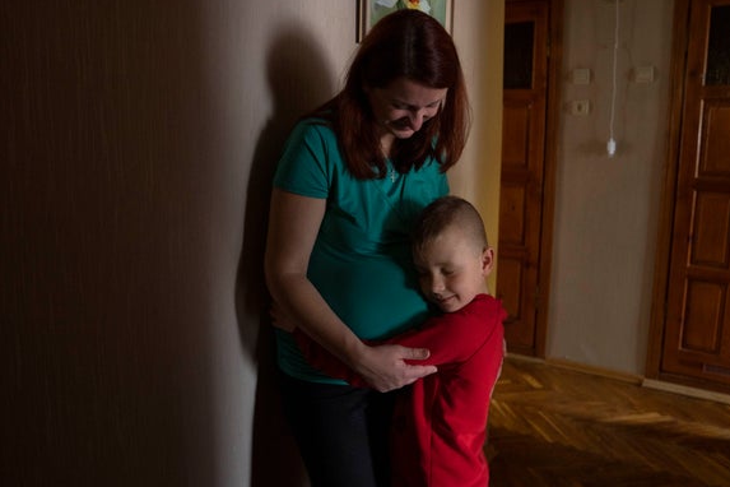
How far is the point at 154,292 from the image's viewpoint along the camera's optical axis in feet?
3.19

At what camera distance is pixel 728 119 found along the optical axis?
2834mm

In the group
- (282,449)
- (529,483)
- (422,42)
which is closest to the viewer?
(422,42)

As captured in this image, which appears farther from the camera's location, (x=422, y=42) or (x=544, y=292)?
(x=544, y=292)

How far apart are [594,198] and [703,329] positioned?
2.63 feet

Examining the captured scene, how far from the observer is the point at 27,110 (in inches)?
29.4

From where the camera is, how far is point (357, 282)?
112 centimetres

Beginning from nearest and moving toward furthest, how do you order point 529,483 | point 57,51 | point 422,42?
1. point 57,51
2. point 422,42
3. point 529,483

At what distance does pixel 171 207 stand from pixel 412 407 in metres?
0.55

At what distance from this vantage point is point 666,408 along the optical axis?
2949mm

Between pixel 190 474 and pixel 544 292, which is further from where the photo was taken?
pixel 544 292

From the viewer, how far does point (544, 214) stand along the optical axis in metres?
3.35

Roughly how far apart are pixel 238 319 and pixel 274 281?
5.8 inches

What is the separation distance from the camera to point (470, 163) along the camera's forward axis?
2076mm

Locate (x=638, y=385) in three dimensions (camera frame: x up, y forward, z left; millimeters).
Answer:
(-713, 3216, -1375)

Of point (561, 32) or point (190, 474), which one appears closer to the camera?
point (190, 474)

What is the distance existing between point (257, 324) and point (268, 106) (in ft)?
1.36

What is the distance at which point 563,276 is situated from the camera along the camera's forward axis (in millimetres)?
3373

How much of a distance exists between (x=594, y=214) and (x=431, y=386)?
2.37 metres

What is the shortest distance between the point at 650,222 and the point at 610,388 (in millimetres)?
841

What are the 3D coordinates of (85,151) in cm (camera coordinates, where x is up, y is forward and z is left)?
(12, 83, 37)

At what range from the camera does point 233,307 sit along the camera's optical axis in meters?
1.14

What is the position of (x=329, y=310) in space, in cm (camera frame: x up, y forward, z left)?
(-11, 106, 6)
